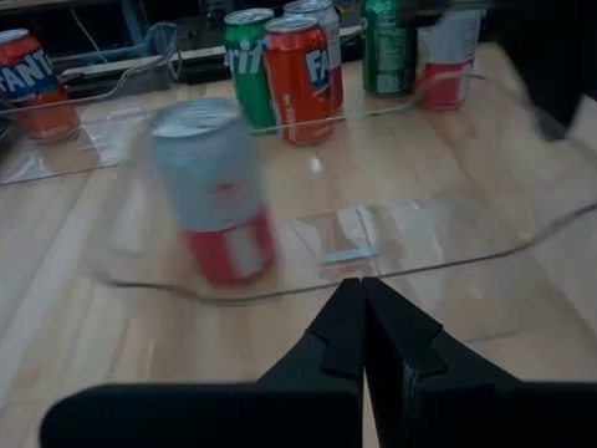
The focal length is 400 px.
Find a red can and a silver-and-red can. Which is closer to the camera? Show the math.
Red can: at (13, 56), depth: about 44.8 cm
Silver-and-red can: at (207, 159), depth: about 23.6 cm
Depths: 23.6 < 44.8
Closer to the camera: silver-and-red can
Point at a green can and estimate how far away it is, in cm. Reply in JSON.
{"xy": [245, 23], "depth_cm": 41.2}
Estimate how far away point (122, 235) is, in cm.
36.4
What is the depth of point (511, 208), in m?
0.342
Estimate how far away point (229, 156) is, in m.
0.238
